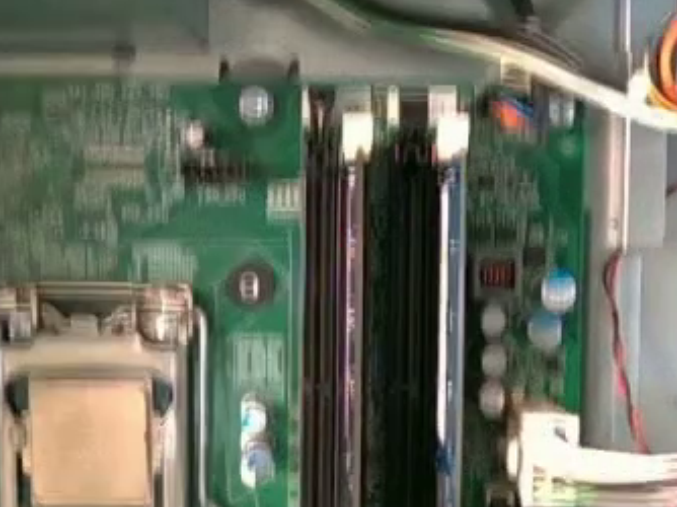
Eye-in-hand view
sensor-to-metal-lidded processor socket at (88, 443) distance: 191 mm
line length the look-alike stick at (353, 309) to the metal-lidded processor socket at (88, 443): 72 mm
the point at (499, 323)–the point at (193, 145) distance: 84 mm
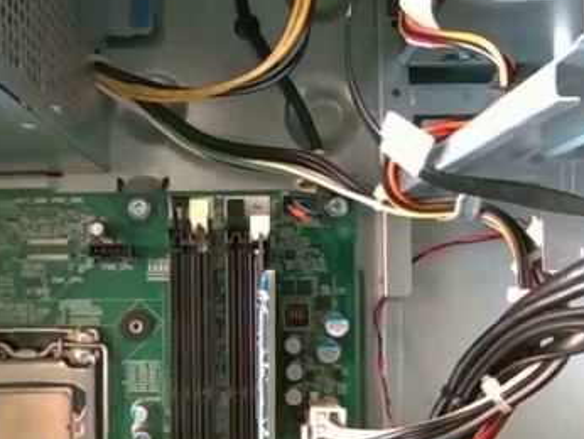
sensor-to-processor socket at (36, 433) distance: 229 mm
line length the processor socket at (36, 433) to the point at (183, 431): 54 mm
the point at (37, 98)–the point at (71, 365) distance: 108 mm
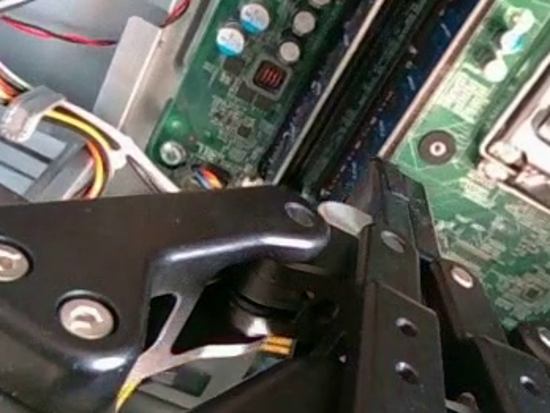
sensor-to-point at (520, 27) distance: 181 mm
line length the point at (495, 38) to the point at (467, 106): 22 mm
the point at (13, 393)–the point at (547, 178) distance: 176 mm
